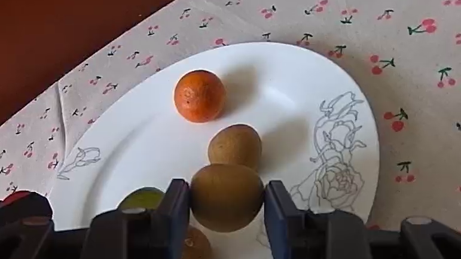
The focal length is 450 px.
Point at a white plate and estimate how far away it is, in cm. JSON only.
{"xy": [311, 113], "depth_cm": 22.8}
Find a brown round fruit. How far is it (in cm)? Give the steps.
Position in the image: (224, 192)
Edge pixels: (226, 164), (226, 231)
Apparent span = 231 − 164 = 67 px
True span ≈ 2.1 cm
Depth = focal length × true span ÷ apparent span = 450 × 2.1 ÷ 67 = 14.1 cm
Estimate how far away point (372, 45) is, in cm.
25.3
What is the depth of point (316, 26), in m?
0.29
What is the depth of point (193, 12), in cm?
38.1
